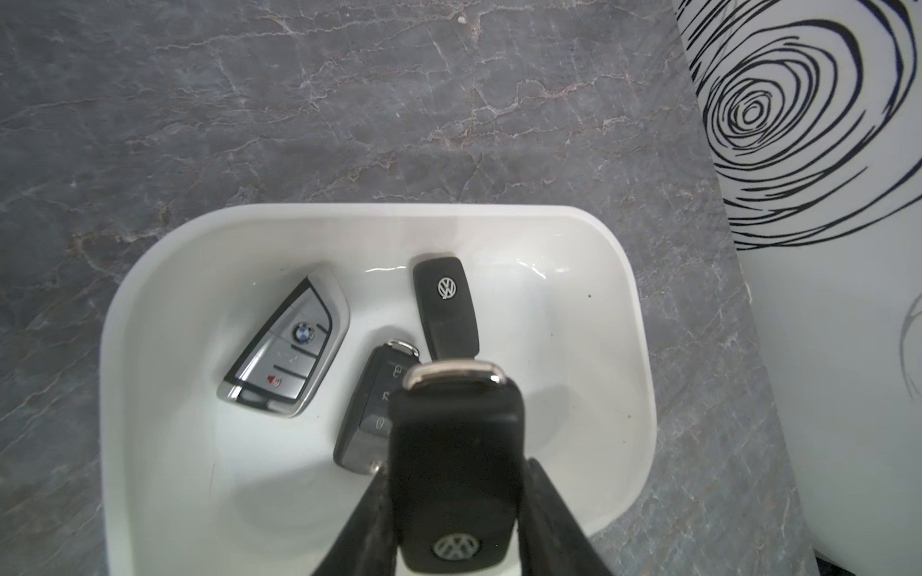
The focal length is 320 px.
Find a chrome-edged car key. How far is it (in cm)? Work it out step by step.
Location: (273, 378)
Edge pixels: (264, 324), (326, 371)
Size in the image = sqrt((326 - 264)^2 + (371 - 324)^2) = 78 px
Real size: about 3.8 cm
Distance = focal length * real size / size in the image = 320 * 3.8 / 78 = 15.6 cm
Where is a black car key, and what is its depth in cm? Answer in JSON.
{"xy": [360, 452], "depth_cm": 17.1}
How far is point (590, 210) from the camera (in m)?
0.281
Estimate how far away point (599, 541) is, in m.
0.247
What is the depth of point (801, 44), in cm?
32.7
